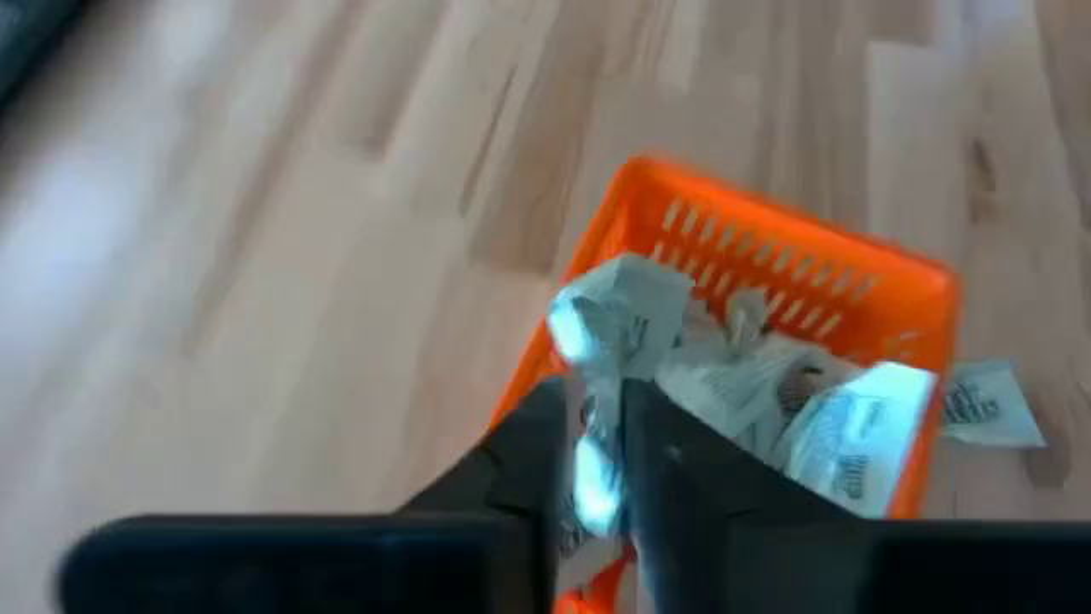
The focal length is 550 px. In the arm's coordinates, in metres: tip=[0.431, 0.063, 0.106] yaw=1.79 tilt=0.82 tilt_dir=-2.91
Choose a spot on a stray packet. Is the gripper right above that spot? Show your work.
Stray packet: at (986, 410)
Spot straight below the gripper: (582, 495)
Gap right in the picture ≈ 0.156 m
Gap up in the picture ≈ 0.029 m
Picture right, in the arm's axes = (cos(yaw), sin(yaw)) = (cos(1.79), sin(1.79)) = (-0.217, 0.976)
Picture up, in the arm's axes = (-sin(yaw), cos(yaw)) = (-0.976, -0.217)
Move = gap right * picture right + gap up * picture up = 0.156 * (-0.217, 0.976) + 0.029 * (-0.976, -0.217) = (-0.062, 0.146) m
Target = tip + move = (0.431, 0.063) + (-0.062, 0.146) = (0.369, 0.209) m
Length of the move = sqrt((-0.062)^2 + 0.146^2) = 0.159 m
Lined up (within 0.02 m)? 0.159 >= 0.02, so no
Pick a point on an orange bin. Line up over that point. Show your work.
Orange bin: at (861, 297)
Spot straight below the gripper: (582, 495)
Gap right in the picture ≈ 0.096 m
Gap up in the picture ≈ 0.058 m
Picture right, in the arm's axes = (cos(yaw), sin(yaw)) = (cos(1.79), sin(1.79)) = (-0.217, 0.976)
Picture up, in the arm's axes = (-sin(yaw), cos(yaw)) = (-0.976, -0.217)
Move = gap right * picture right + gap up * picture up = 0.096 * (-0.217, 0.976) + 0.058 * (-0.976, -0.217) = (-0.077, 0.081) m
Target = tip + move = (0.431, 0.063) + (-0.077, 0.081) = (0.354, 0.144) m
Length of the move = sqrt((-0.077)^2 + 0.081^2) = 0.112 m
Lined up already (within 0.02 m)? 0.112 >= 0.02, so no
